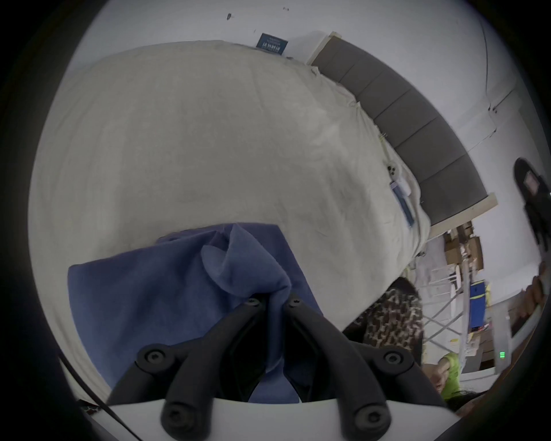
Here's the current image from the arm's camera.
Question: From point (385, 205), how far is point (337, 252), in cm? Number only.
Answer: 23.1

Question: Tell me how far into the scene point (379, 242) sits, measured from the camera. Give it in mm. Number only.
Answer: 288

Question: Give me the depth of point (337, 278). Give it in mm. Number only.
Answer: 219

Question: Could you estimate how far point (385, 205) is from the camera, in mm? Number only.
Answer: 348

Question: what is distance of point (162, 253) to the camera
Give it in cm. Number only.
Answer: 12.6

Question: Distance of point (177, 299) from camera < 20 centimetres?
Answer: Yes.

